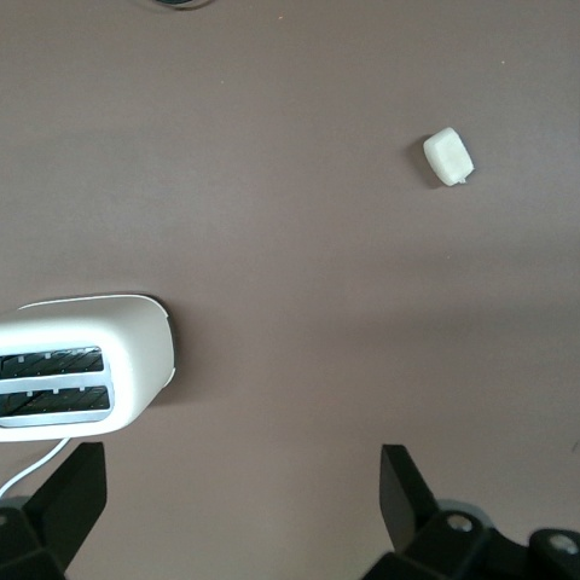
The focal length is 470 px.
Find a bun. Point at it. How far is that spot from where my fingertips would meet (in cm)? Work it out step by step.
Where the fingertips would meet: pixel (242, 472), depth: about 16.4 cm
Bun: pixel (450, 155), depth: about 54.9 cm
Forward = object depth - fingertip depth = 54.9 - 16.4 = 38.5 cm
Right of the fingertips: about 22.0 cm
Down from the fingertips: about -22.7 cm
Total distance = sqrt(forward^2 + right^2 + down^2) = sqrt(38.5^2 + 22.0^2 + (-22.7)^2) = 49.8 cm
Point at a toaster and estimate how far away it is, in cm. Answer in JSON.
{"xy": [51, 382], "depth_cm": 50.3}
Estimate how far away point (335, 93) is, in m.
0.58
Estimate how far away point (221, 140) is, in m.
0.60
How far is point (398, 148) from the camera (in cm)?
59.0
